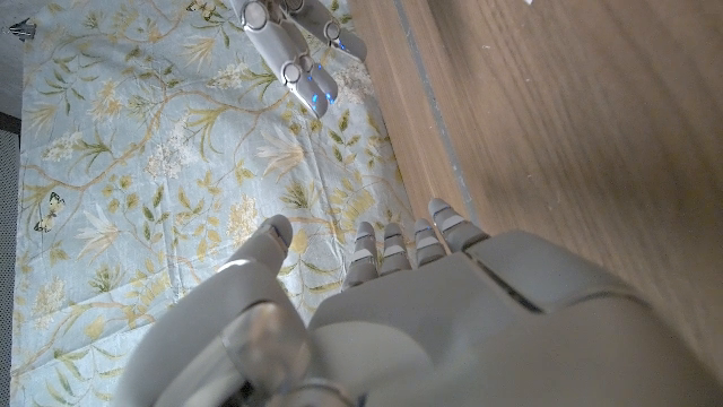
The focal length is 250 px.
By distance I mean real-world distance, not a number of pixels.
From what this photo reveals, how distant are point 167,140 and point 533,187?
0.689 m

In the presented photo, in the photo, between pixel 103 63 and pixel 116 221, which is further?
pixel 103 63

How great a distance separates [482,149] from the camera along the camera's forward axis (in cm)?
20.4

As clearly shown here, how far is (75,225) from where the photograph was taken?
1.808 feet

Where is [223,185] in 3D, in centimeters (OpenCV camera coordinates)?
(-27.7, -4.6, 52.5)

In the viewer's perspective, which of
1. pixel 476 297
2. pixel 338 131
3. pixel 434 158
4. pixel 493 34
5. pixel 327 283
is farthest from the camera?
pixel 338 131

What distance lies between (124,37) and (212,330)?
3.108ft

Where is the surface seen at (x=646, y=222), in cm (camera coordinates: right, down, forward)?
(11.8, 0.4, 10.2)

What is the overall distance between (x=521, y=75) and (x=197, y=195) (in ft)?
1.910

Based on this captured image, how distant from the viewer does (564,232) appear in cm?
14.5

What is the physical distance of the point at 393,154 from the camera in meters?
0.532

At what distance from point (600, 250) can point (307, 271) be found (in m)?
0.396

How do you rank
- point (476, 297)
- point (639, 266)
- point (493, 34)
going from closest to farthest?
point (476, 297)
point (639, 266)
point (493, 34)

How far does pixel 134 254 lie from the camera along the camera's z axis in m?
0.520

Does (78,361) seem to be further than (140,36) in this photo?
No

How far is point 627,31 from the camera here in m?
0.091

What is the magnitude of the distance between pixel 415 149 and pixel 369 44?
0.783 feet

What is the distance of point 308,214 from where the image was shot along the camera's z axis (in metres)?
0.482

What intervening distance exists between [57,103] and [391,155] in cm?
85.0

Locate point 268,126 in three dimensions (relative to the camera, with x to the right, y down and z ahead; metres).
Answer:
(-0.190, -0.168, 0.546)

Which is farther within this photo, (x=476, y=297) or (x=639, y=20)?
(x=639, y=20)

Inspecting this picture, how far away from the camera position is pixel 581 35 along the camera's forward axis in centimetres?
10.7

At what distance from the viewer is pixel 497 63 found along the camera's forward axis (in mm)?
161
